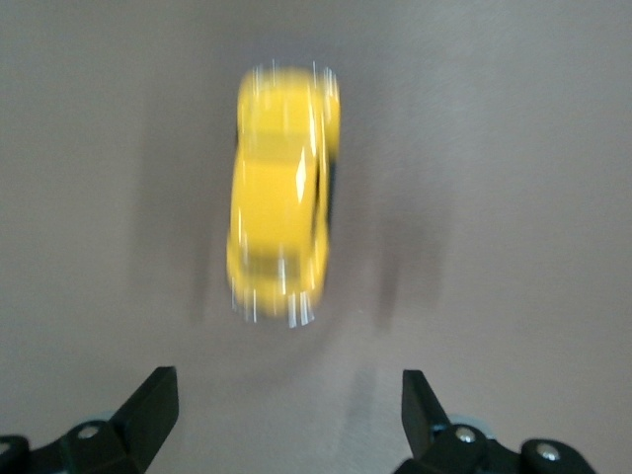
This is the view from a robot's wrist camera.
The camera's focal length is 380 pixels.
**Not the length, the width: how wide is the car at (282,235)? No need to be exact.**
~4 cm

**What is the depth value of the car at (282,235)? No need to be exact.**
~14 cm

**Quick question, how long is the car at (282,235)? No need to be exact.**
~12 cm

